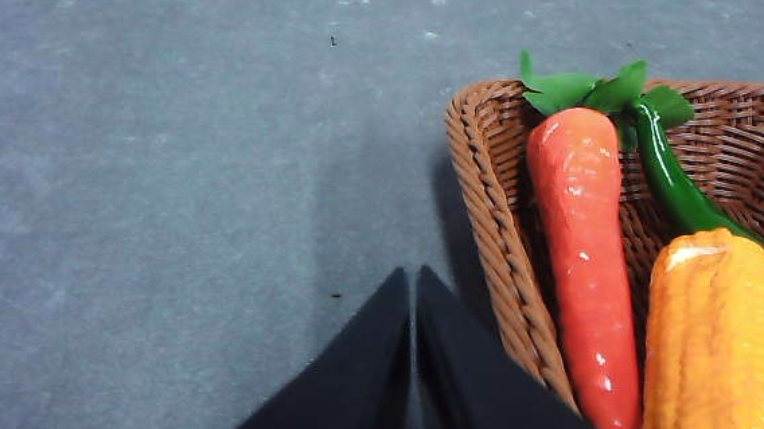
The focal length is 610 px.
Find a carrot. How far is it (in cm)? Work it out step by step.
Pixel: (572, 149)
Endpoints: (555, 283), (627, 275)
Size in pixels = √((627 − 555)² + (283 − 275)²) = 72 px
True size ≈ 2.8 cm
Distance = focal length × true size ÷ size in pixels = 610 × 2.8 ÷ 72 = 23.7 cm
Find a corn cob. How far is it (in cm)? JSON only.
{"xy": [721, 397], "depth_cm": 18.0}
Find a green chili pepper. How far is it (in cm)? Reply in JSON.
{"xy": [692, 213], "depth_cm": 27.4}
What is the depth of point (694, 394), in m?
0.19
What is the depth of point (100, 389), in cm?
22.5
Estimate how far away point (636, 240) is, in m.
0.30
